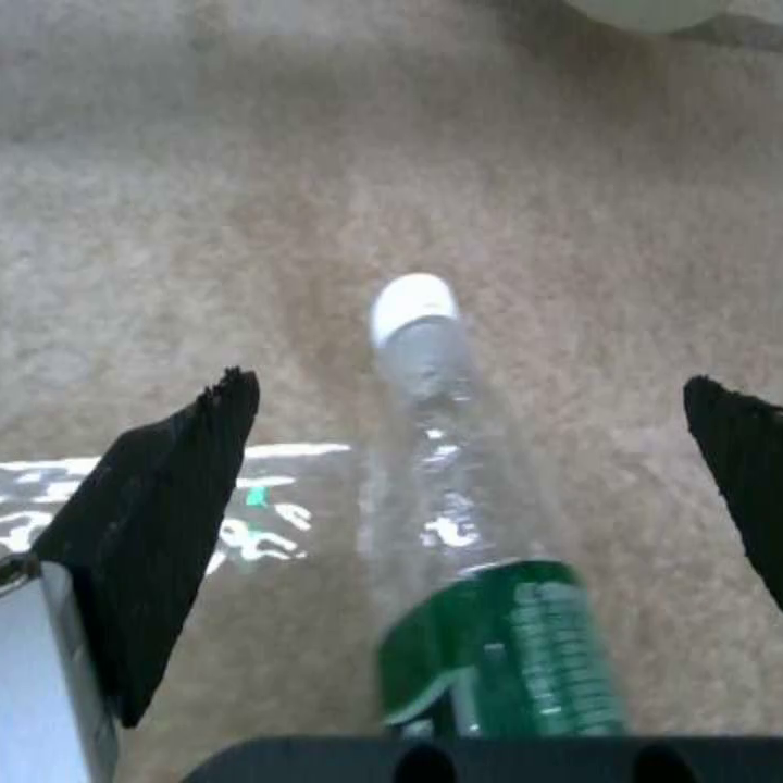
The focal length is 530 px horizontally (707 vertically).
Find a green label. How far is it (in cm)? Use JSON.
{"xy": [497, 656], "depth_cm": 11.6}
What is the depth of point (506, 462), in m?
0.147
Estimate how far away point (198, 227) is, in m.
0.242
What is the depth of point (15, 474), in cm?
17.6
